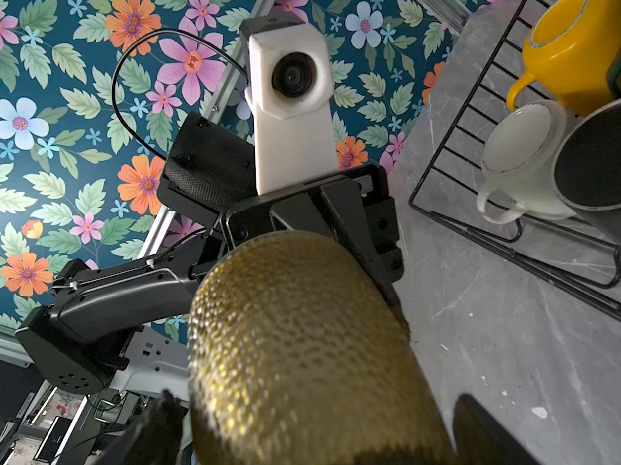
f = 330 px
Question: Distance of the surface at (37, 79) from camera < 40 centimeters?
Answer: no

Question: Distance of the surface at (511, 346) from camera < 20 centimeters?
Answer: no

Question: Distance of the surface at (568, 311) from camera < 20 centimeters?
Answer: no

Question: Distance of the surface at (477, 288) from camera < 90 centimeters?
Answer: yes

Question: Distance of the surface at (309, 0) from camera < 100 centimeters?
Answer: yes

